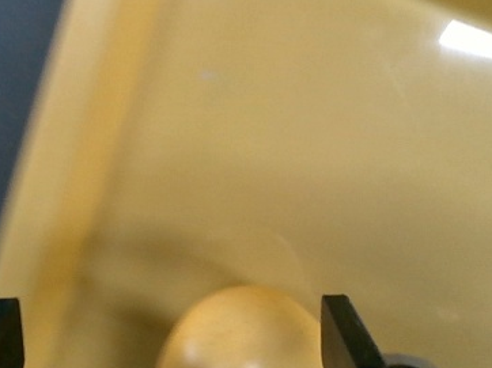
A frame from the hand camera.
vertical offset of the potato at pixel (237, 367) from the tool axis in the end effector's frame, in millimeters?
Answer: Go 22 millimeters down.
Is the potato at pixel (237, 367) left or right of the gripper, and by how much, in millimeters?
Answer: 21 millimeters to the right or so.
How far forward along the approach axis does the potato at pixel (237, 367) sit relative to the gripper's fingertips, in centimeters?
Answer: The potato at pixel (237, 367) is 1.9 centimeters ahead.
